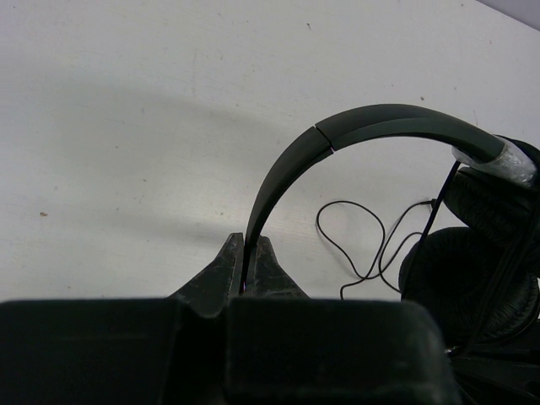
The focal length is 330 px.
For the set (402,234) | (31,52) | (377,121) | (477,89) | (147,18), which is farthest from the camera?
(477,89)

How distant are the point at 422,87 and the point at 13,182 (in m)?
0.554

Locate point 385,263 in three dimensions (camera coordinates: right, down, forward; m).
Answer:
(0.166, 0.079, 0.452)

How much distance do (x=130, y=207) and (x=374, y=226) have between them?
0.313 metres

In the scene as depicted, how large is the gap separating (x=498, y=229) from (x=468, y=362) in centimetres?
7.9

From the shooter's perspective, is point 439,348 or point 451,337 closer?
point 439,348

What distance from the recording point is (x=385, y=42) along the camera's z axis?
19.59 inches

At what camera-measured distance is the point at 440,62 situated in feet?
1.725

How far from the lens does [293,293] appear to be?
83 millimetres

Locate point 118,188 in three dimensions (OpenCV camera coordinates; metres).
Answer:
(-0.160, -0.019, 0.365)

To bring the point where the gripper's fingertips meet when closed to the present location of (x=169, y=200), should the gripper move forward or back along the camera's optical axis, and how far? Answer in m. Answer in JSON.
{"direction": "forward", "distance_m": 0.230}

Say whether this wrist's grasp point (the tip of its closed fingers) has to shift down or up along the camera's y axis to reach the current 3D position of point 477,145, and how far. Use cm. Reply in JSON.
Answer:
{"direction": "up", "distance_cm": 3.8}

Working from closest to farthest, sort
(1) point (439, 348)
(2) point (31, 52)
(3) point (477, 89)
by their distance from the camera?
(1) point (439, 348), (2) point (31, 52), (3) point (477, 89)

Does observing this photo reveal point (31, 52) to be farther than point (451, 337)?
Yes

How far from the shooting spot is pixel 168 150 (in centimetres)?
38.5

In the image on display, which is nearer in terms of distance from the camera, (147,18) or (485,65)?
(147,18)

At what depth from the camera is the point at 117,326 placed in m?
0.032

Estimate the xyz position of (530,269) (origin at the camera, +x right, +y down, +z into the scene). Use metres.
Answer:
(0.136, 0.033, 0.167)

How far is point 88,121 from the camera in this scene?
0.363 meters

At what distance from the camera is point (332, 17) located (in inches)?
18.71

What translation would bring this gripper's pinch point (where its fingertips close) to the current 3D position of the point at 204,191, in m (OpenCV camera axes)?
(-0.064, -0.033, 0.243)

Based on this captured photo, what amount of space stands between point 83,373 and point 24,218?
0.381 metres

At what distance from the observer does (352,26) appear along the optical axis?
0.484m

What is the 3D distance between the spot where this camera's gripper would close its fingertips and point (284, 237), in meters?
0.268

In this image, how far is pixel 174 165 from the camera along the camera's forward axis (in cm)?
38.5

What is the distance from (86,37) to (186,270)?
28.9 centimetres

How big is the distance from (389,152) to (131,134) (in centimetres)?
34.7
